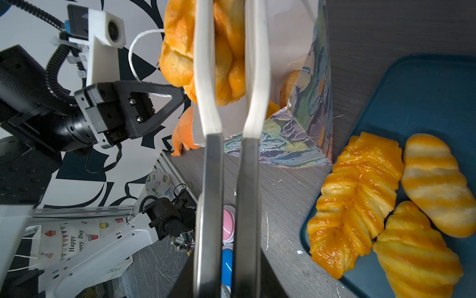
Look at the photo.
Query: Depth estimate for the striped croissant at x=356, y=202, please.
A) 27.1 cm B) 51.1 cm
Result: A)
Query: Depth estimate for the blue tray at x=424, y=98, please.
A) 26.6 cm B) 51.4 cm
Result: A)
